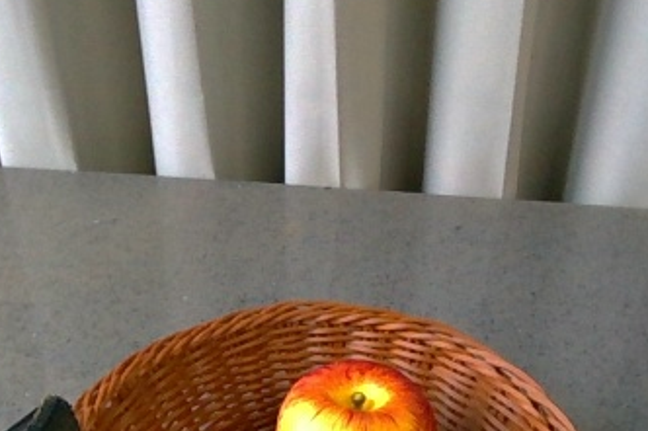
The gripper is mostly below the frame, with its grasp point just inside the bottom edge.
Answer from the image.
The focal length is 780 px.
In this image, the wicker basket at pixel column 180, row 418 sits on the gripper's left.
Relative to the camera, the wicker basket sits at a depth of 40.0 cm.
